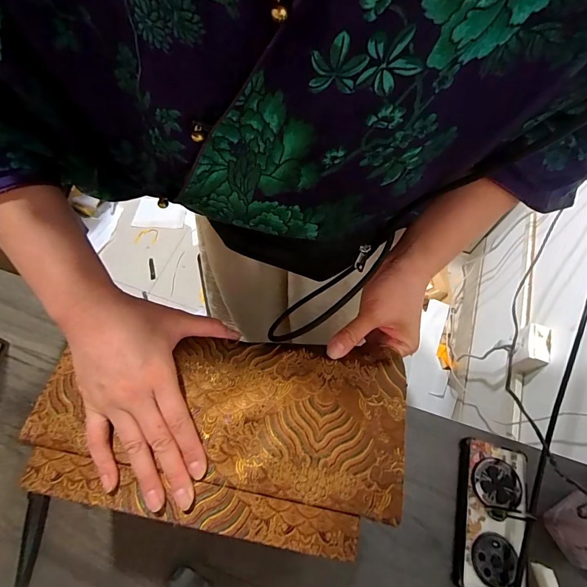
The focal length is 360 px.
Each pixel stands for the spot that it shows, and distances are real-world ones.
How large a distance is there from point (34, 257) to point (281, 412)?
9.47 inches

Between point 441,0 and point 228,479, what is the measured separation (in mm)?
327

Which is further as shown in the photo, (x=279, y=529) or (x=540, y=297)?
(x=540, y=297)

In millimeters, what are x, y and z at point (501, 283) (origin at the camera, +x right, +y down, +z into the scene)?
(660, -31, 1147)

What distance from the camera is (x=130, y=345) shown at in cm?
29.6

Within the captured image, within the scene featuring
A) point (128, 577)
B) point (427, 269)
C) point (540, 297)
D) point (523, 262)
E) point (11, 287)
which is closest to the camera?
point (427, 269)

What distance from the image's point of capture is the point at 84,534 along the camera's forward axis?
0.42 metres

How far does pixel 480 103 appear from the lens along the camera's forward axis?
0.20 meters

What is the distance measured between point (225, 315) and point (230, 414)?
666 millimetres

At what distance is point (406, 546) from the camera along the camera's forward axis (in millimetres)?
442

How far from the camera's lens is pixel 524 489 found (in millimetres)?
446

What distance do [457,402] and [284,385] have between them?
3.229ft

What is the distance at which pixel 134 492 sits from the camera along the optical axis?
28.5 cm

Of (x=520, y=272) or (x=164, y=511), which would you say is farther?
(x=520, y=272)

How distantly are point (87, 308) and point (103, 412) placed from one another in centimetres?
8.4

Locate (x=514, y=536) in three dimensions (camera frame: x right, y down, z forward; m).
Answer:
(0.259, 0.285, 0.423)

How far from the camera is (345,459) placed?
11.84 inches

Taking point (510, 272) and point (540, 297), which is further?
point (510, 272)

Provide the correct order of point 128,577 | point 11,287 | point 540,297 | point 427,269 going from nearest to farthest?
point 427,269 → point 128,577 → point 11,287 → point 540,297

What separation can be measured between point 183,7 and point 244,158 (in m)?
0.09

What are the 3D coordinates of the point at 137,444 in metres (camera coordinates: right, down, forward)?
(-0.123, 0.120, 0.285)

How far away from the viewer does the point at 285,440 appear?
0.999ft

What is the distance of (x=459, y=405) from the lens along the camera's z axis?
1.10 metres
